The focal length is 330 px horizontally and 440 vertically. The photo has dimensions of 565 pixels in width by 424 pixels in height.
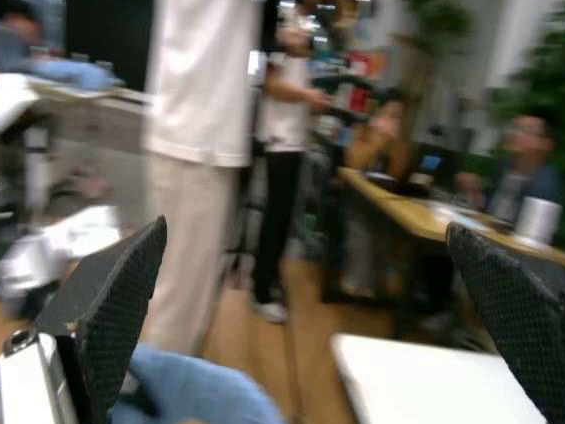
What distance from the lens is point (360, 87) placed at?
282.5 centimetres

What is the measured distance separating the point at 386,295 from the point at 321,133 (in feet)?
4.60

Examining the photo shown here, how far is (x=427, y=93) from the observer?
3.60 meters

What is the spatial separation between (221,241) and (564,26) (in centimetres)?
261.0

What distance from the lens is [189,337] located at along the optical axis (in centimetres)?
101.0

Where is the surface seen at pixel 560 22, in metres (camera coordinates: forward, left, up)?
(2.270, -1.877, 0.958)

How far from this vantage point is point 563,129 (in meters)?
2.19

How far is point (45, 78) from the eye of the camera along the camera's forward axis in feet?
7.19

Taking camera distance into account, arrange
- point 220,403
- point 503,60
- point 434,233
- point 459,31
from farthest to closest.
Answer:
1. point 459,31
2. point 503,60
3. point 434,233
4. point 220,403

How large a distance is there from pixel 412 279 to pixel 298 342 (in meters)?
0.79

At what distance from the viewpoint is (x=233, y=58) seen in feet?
2.87

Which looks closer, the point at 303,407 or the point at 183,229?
the point at 183,229

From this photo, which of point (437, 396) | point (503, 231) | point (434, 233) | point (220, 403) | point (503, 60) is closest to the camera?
point (220, 403)

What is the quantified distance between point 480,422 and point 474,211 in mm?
1725

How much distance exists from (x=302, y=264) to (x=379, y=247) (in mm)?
756

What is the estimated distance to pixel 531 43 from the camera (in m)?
2.49

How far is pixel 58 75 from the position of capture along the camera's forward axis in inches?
87.33

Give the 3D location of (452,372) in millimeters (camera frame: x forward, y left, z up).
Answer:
(482, -253, -179)

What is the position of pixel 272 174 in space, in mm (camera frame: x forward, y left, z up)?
(1886, 59, 162)

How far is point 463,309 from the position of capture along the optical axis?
216.8 cm

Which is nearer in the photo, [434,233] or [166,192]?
[166,192]

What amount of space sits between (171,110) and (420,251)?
1022 millimetres
